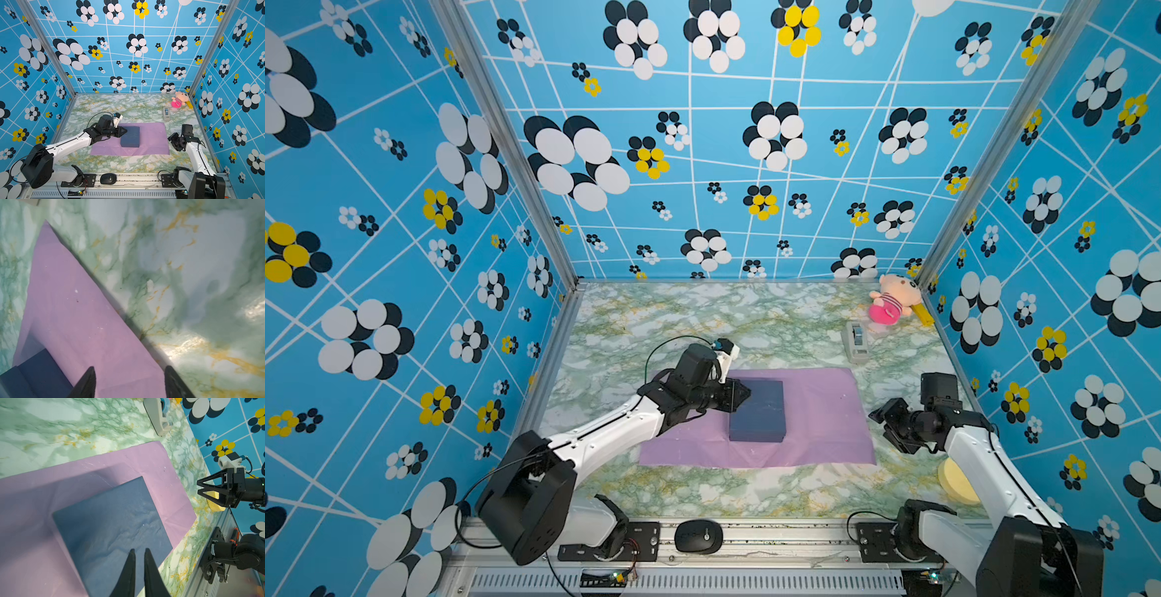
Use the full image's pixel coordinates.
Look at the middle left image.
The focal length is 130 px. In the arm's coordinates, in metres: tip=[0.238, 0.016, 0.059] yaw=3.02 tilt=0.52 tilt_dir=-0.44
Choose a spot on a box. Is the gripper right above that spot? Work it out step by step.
Box: pixel (35, 377)
Going straight down, the gripper lands at: (150, 338)
Gap right in the image ≈ -0.194 m
Gap up in the image ≈ -0.114 m
Image right, in the arm's axes = (cos(yaw), sin(yaw)) = (cos(3.02), sin(3.02)) = (-0.993, 0.121)
Image up, in the arm's axes = (-sin(yaw), cos(yaw)) = (-0.121, -0.993)
Move = gap right × image right + gap up × image up = -0.194 × (-0.993, 0.121) + (-0.114) × (-0.121, -0.993) = (0.206, 0.090) m
Target = tip + move = (0.238, 0.016) + (0.206, 0.090) = (0.444, 0.106) m
Distance to move = √(0.206² + 0.090²) = 0.225 m
Lined up (within 0.02 m)? 0.225 ≥ 0.02, so no
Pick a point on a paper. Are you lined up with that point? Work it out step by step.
Paper: pixel (74, 306)
Going straight down, the gripper lands at: (150, 338)
Gap right in the image ≈ -0.111 m
Gap up in the image ≈ 0.013 m
Image right, in the arm's axes = (cos(yaw), sin(yaw)) = (cos(3.02), sin(3.02)) = (-0.993, 0.121)
Image up, in the arm's axes = (-sin(yaw), cos(yaw)) = (-0.121, -0.993)
Move = gap right × image right + gap up × image up = -0.111 × (-0.993, 0.121) + 0.013 × (-0.121, -0.993) = (0.109, -0.026) m
Target = tip + move = (0.238, 0.016) + (0.109, -0.026) = (0.347, -0.010) m
Distance to move = √(0.109² + (-0.026)²) = 0.112 m
Lined up (within 0.02 m)? 0.112 ≥ 0.02, so no
